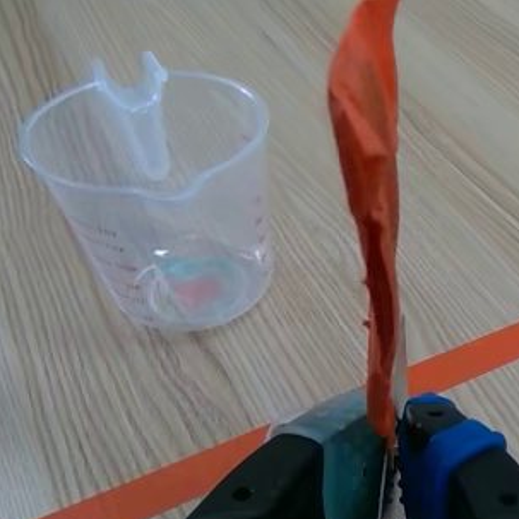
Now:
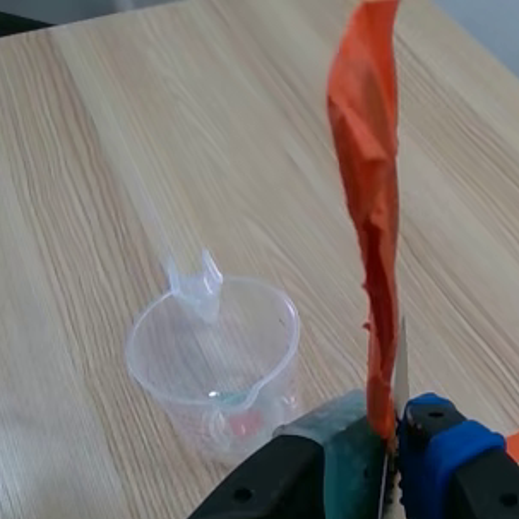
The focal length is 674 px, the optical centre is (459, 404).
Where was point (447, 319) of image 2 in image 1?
[460, 189]
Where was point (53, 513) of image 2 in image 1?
out of view
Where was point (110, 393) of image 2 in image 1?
[19, 257]
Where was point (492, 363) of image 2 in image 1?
[518, 234]
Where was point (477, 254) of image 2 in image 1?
[493, 128]
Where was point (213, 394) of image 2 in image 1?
[155, 260]
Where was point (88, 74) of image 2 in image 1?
out of view
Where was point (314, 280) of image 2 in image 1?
[293, 147]
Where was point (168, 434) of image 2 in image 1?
[91, 303]
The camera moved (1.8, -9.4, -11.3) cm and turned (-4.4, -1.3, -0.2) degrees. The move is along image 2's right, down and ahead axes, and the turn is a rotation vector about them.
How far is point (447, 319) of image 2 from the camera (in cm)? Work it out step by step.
Same point in image 1: (460, 189)
Lens distortion: small
With the camera's turn undone = (460, 189) rotated by (4.4, 1.3, 0.2) degrees = (476, 130)
Shift in y = 130 - 319 = -189 px
Pixels from centre = 130 - 404 = -274 px
Depth = (focal length * move down - pixels from centre * move ahead) / shift = (674 * (-9.4) - (-274) * (-11.3)) / (-189) = (-6335.6 - 3096.2) / (-189) = -9431.8 / (-189) = 49.9 cm
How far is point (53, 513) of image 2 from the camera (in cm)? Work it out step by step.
Same point in image 1: out of view, so can't triangulate
Depth ~ 40.2 cm
